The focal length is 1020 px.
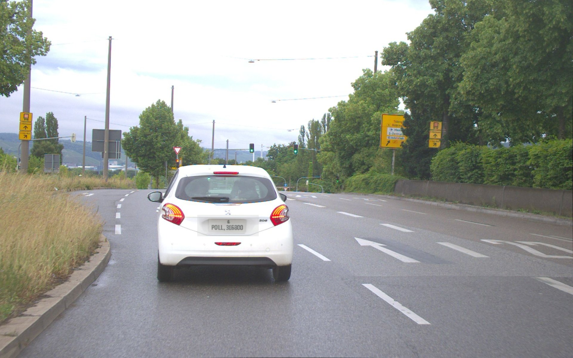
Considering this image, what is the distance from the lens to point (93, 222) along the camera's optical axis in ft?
51.3

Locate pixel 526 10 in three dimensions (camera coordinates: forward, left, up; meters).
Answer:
(40.53, -9.58, 6.48)

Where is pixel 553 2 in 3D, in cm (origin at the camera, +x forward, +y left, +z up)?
(3813, -1001, 640)

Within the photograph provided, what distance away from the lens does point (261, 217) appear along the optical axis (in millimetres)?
11910

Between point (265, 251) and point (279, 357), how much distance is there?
11.8ft

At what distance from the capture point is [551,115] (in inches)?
1691

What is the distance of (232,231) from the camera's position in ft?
38.8

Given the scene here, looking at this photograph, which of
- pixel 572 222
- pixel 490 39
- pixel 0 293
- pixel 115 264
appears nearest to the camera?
pixel 0 293

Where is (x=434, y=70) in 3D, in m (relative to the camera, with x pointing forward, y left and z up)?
(48.52, -7.13, 4.96)

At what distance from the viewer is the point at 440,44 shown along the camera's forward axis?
49620 millimetres

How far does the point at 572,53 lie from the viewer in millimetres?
39778

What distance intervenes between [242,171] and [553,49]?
28.3 m

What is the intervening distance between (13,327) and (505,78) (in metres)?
33.8

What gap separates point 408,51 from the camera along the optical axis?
1924 inches

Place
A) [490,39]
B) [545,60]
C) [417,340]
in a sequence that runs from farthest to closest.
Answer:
[490,39] → [545,60] → [417,340]

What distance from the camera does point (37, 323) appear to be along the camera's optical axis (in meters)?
8.87

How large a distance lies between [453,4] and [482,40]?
265 centimetres

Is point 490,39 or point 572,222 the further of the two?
point 490,39

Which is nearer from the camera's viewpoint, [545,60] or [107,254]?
[107,254]

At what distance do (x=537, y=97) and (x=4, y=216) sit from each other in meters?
30.7

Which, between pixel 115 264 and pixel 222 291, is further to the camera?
pixel 115 264

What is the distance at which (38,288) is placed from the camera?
1005 cm

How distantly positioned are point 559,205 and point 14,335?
88.8 feet
